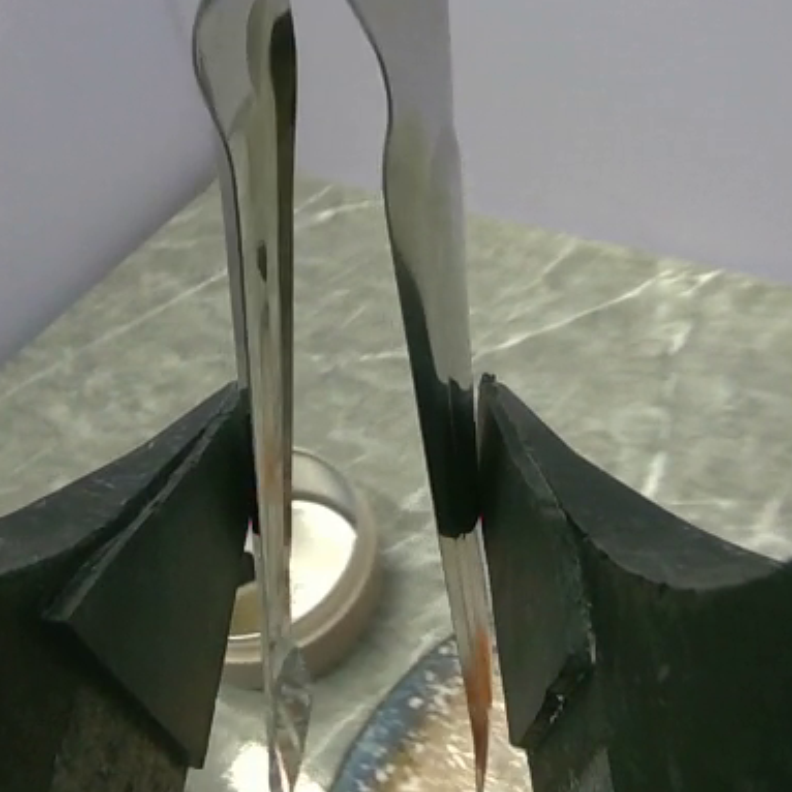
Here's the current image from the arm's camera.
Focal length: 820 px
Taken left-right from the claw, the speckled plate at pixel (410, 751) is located 14mm to the right.
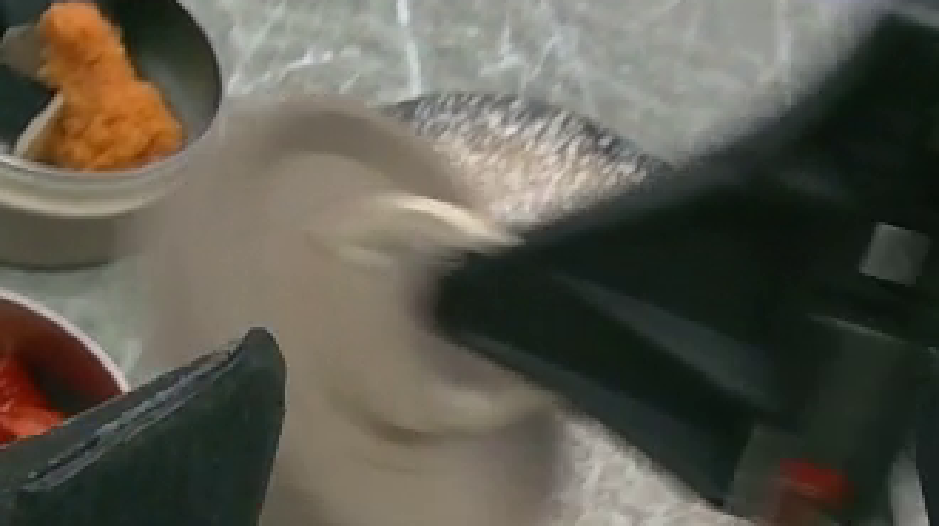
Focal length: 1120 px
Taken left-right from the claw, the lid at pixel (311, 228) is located 65mm to the left.
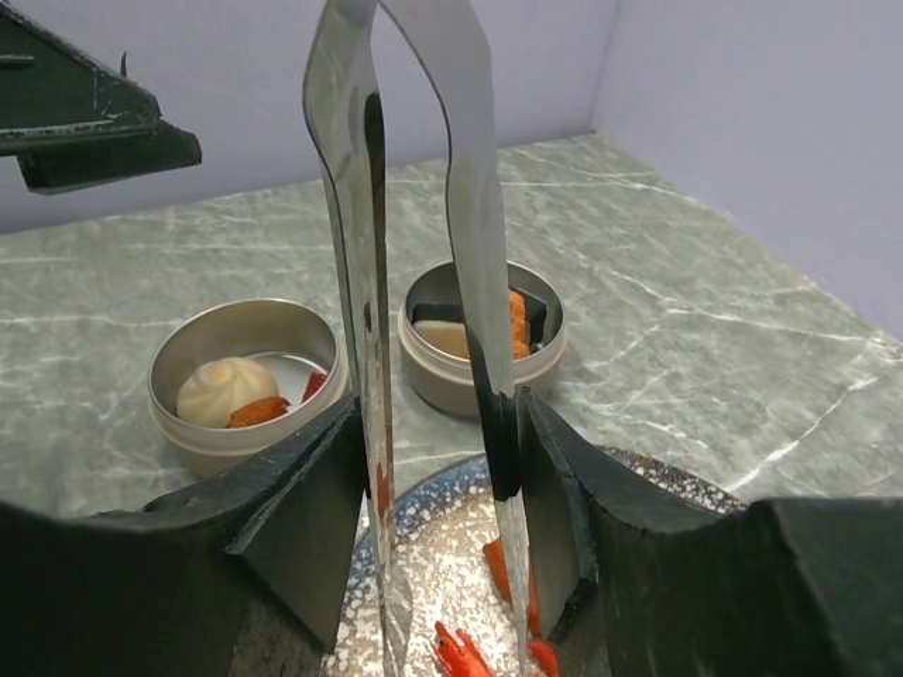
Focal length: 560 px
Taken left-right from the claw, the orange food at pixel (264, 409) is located 109mm to the left.
